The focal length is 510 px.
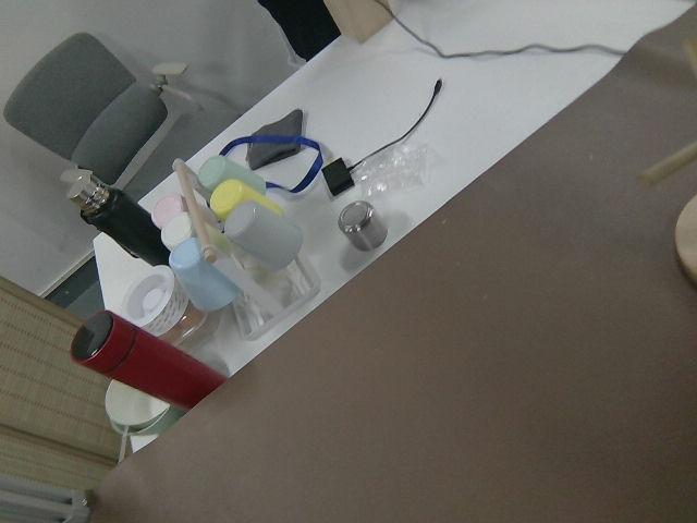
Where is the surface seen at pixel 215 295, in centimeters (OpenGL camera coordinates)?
(-17.4, -4.1, -66.0)

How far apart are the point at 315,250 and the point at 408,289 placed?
0.894ft

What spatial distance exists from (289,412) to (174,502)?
15.2 cm

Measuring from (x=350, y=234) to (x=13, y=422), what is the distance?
42.44 inches

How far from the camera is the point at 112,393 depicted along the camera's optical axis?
685mm

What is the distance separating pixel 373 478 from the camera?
17.22 inches

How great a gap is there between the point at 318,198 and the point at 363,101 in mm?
236

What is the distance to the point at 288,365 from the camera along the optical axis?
549 mm

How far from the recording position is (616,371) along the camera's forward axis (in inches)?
15.54

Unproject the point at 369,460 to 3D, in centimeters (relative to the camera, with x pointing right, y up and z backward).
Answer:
(1.8, -17.3, -44.8)

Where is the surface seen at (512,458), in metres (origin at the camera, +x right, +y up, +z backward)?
(0.128, -0.151, -0.396)

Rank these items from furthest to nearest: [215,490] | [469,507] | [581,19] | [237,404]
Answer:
[581,19] → [237,404] → [215,490] → [469,507]

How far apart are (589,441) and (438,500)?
0.409 feet

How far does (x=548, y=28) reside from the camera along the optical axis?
2.687ft

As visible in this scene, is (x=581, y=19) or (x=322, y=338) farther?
(x=581, y=19)

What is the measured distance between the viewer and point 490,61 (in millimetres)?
840

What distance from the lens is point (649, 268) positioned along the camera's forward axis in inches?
16.77

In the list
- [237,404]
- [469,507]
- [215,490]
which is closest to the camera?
[469,507]

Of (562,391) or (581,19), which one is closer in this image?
(562,391)

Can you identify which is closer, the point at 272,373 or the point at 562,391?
the point at 562,391

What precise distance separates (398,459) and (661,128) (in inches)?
15.97

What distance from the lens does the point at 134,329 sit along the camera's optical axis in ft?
1.823

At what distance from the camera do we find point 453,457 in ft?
1.366
